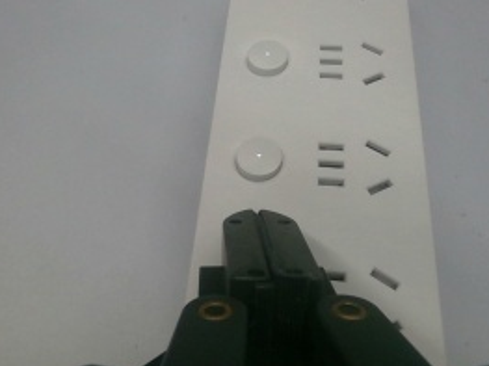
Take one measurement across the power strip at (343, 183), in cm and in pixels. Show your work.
True span ≈ 7.1 cm
Edges: (203, 183), (426, 183)
Span in pixels = 426 − 203 = 223 px
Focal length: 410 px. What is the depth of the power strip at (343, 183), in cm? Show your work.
Depth = focal length × true span ÷ span in pixels = 410 × 7.1 ÷ 223 = 13.1 cm
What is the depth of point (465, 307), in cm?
13.9
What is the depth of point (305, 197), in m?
0.128
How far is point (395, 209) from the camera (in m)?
0.125
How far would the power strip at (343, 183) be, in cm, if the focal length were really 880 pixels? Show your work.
Depth = focal length × true span ÷ span in pixels = 880 × 7.1 ÷ 223 = 28.0 cm
